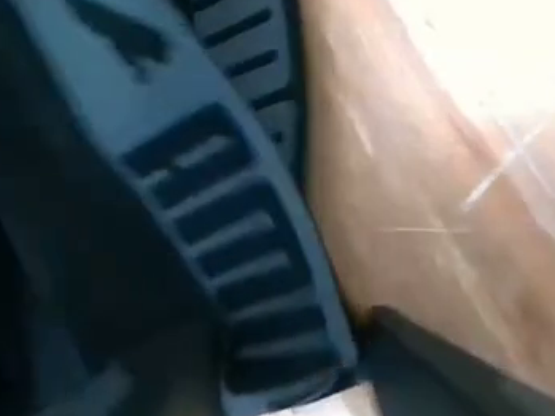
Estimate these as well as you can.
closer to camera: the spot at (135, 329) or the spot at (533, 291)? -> spot at (533, 291)
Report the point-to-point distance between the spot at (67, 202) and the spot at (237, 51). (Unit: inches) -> 1.9
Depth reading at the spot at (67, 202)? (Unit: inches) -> 4.2
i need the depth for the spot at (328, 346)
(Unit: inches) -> 3.6
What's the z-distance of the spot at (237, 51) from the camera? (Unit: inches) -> 3.6
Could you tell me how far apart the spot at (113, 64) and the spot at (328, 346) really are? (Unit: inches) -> 2.6
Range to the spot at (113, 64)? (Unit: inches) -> 3.7
